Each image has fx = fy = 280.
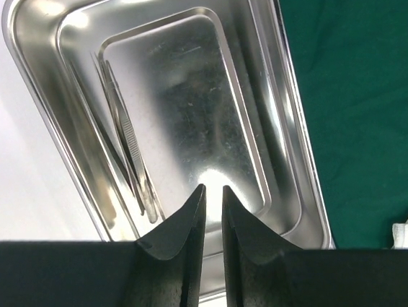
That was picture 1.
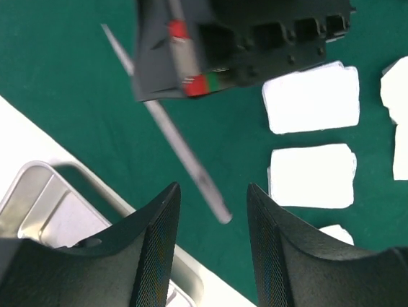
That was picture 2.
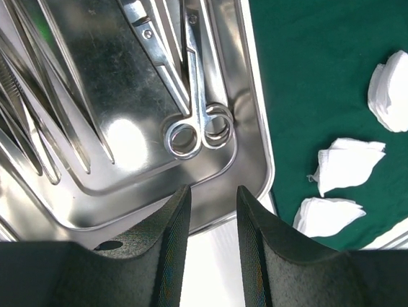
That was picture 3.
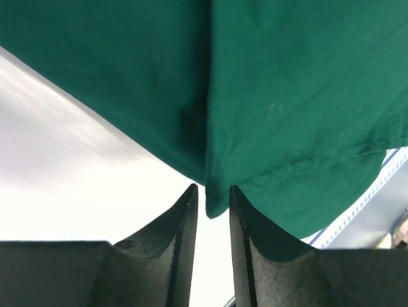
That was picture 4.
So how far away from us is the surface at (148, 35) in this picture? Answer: Around 5.1 inches
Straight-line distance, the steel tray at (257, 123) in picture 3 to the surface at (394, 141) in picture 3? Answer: Around 7.8 inches
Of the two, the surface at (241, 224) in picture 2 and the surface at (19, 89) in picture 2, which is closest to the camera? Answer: The surface at (241, 224) in picture 2
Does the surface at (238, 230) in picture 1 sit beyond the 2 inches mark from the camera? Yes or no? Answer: Yes
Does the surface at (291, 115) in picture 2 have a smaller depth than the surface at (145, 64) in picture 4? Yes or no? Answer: No
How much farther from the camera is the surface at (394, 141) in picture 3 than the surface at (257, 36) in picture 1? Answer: 3.1 inches
